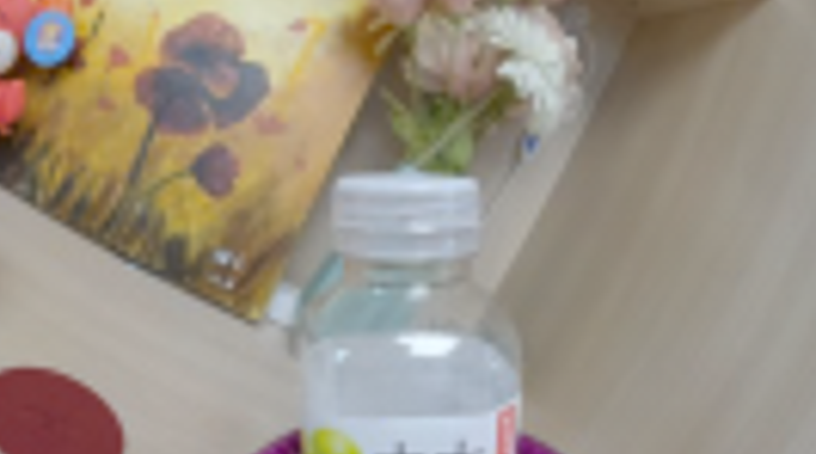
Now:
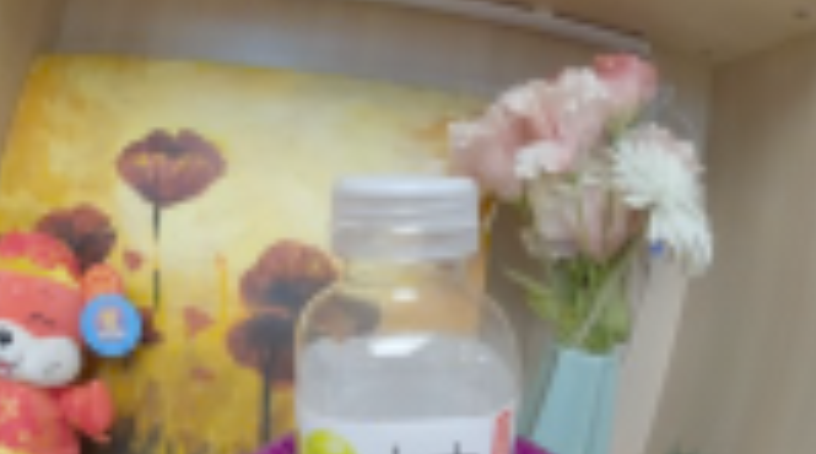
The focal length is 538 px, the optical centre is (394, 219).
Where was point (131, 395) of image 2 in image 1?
[41, 108]
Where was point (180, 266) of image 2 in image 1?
[122, 13]
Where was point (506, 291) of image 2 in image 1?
[382, 127]
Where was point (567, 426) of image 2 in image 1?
hidden
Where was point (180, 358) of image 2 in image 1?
[93, 86]
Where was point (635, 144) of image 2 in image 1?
[520, 14]
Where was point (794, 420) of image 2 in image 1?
[603, 315]
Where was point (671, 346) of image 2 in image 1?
[519, 241]
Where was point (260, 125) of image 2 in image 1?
out of view
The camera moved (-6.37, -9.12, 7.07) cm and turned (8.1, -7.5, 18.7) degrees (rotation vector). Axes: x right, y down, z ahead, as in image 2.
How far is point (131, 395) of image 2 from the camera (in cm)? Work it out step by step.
Same point in image 1: (41, 108)
Lens distortion: too large to triangulate
Depth by eye ≈ 41.4 cm
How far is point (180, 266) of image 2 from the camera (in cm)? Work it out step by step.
Same point in image 1: (122, 13)
Lens distortion: too large to triangulate
Depth by eye ≈ 43.7 cm
